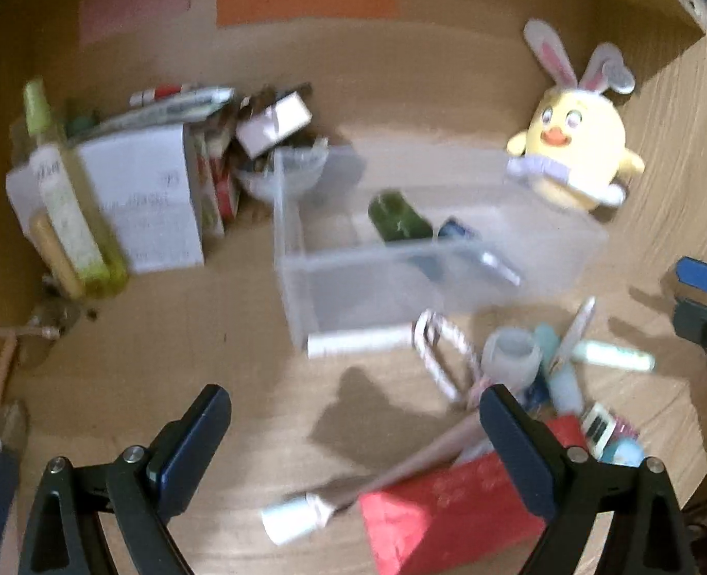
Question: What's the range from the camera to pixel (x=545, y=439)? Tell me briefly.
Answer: Its depth is about 68 millimeters.

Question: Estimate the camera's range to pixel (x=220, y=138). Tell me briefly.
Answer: About 251 millimeters.

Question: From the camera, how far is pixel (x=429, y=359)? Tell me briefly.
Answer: Its depth is about 203 millimeters.

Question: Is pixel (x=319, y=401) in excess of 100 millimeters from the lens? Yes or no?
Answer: yes

